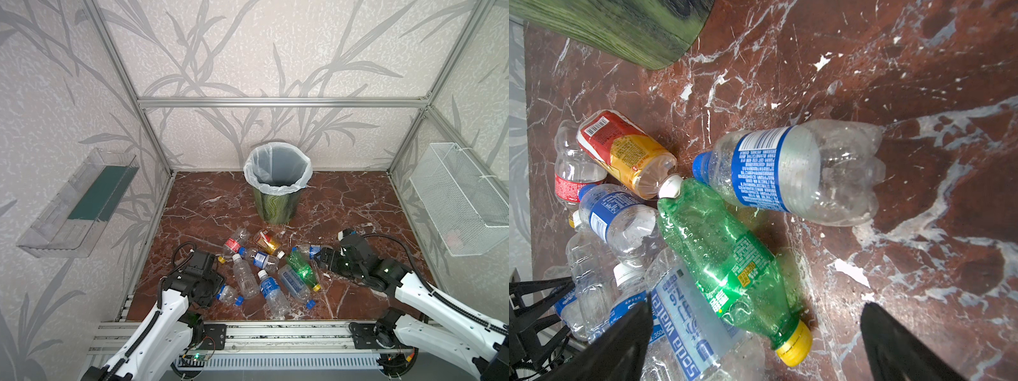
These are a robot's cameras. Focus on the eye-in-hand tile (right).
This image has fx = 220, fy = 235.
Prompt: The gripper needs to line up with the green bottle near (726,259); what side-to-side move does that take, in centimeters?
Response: Left: 1.9 centimeters

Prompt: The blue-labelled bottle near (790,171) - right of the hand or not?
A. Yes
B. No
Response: A

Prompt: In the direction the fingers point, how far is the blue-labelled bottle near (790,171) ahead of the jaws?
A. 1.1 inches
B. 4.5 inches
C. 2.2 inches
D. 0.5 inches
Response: C

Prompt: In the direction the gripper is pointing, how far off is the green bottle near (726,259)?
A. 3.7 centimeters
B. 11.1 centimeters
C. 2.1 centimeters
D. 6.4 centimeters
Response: D

